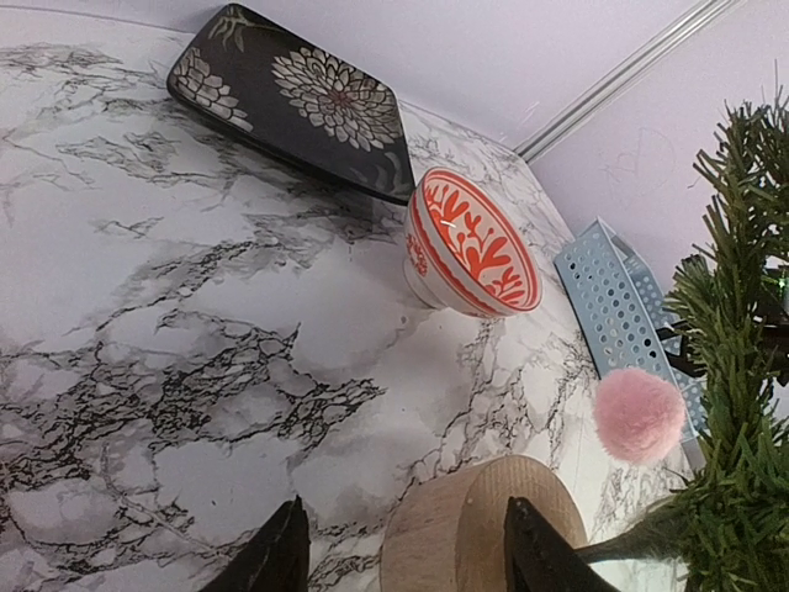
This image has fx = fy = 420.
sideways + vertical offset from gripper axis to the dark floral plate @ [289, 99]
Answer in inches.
4 inches left, 4 inches up
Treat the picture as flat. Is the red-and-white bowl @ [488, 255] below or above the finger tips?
above
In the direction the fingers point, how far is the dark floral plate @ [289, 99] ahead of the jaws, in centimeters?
27 centimeters
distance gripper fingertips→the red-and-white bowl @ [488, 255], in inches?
10 inches
